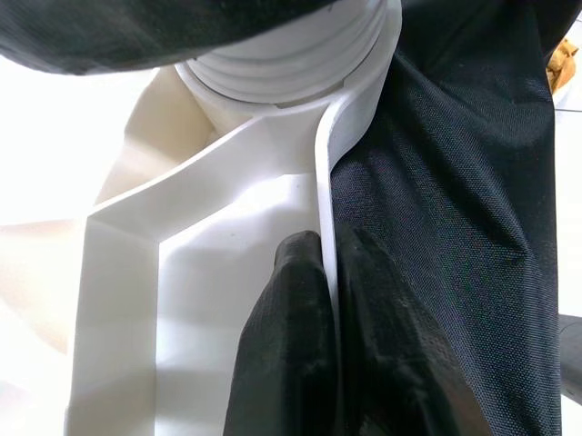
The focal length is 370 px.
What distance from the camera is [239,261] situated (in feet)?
0.441

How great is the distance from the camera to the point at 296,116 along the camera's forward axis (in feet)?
0.344

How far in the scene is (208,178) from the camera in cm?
12.5

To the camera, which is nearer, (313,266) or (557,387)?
(313,266)

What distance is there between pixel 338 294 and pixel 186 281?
0.081 metres

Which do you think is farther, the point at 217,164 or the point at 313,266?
the point at 217,164

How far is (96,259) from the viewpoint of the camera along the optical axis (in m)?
0.119

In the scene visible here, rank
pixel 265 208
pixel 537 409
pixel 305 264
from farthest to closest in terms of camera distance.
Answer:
pixel 265 208
pixel 537 409
pixel 305 264

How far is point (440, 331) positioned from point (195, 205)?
98mm

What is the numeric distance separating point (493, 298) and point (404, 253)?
0.099ft

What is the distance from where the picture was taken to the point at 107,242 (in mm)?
125

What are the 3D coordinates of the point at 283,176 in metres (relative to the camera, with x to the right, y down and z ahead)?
(-0.005, -0.015, 0.139)

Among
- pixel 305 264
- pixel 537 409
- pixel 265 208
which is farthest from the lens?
pixel 265 208

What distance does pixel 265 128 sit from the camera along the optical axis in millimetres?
110

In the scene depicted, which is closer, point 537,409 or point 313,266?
point 313,266

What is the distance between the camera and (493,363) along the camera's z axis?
0.351 ft

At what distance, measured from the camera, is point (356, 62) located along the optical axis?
94mm

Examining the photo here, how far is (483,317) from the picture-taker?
0.113m

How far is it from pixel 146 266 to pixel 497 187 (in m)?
0.127

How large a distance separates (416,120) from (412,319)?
0.293 feet

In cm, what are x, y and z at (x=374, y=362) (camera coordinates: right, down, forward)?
(1.2, 2.2, 5.6)

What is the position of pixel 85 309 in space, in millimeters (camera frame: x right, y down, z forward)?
(-64, 28, 111)

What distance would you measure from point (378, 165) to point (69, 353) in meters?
0.113
